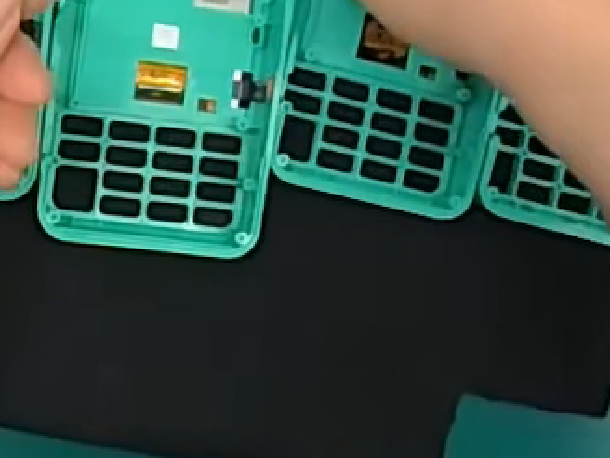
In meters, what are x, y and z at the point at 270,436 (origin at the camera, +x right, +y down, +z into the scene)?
(-0.013, 0.070, 0.367)

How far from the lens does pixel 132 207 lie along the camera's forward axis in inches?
13.71

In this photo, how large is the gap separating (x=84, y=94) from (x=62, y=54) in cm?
1.5

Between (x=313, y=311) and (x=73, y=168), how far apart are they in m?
0.095

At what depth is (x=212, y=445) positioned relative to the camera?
36.4 centimetres

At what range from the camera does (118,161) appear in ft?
1.133

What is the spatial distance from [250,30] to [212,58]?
0.63 inches

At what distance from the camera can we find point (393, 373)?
0.376m

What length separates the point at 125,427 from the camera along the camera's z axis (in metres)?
0.358

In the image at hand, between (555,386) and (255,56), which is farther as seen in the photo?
(555,386)

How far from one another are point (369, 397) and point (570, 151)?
0.134 m

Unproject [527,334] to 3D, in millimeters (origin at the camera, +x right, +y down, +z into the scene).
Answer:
(76, 36, 388)

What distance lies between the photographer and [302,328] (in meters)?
0.365

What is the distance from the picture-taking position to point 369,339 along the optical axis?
1.219ft

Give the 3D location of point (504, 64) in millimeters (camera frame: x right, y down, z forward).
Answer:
(50, -42, 272)

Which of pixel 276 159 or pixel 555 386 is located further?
pixel 555 386

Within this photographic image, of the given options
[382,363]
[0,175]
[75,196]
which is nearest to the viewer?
[0,175]

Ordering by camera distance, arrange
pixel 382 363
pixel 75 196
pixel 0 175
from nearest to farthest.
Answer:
pixel 0 175
pixel 75 196
pixel 382 363

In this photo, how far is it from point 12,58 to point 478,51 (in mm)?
121

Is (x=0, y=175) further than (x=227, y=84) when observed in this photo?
No

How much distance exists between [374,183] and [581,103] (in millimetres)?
109

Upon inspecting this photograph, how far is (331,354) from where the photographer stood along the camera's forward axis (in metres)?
0.369

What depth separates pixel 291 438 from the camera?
0.369 m
